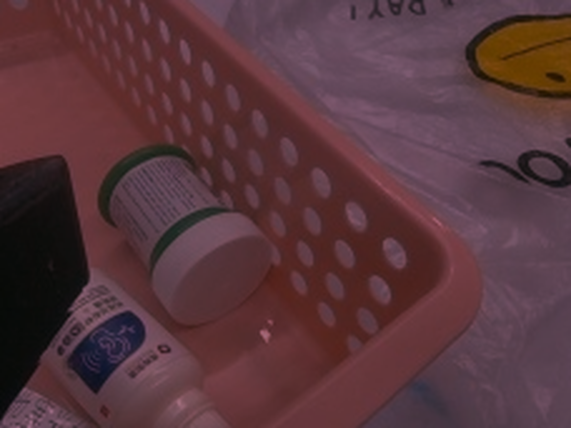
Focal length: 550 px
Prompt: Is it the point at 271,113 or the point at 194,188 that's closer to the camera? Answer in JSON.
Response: {"value": "point at 271,113"}

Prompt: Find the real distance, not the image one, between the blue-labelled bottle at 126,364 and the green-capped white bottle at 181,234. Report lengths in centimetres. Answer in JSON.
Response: {"value_cm": 4.2}

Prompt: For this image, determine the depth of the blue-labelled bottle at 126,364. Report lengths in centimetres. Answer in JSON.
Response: {"value_cm": 15.2}

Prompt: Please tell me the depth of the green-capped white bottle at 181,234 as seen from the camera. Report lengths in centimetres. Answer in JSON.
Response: {"value_cm": 17.3}

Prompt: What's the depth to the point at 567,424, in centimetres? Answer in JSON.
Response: {"value_cm": 18.1}

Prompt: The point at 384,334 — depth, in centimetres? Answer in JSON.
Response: {"value_cm": 10.6}

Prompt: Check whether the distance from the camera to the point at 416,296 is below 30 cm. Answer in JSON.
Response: {"value": true}

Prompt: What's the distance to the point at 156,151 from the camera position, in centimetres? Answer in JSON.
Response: {"value_cm": 19.8}

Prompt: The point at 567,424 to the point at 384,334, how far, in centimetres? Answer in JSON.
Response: {"value_cm": 11.9}

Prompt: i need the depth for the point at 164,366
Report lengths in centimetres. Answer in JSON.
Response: {"value_cm": 15.3}

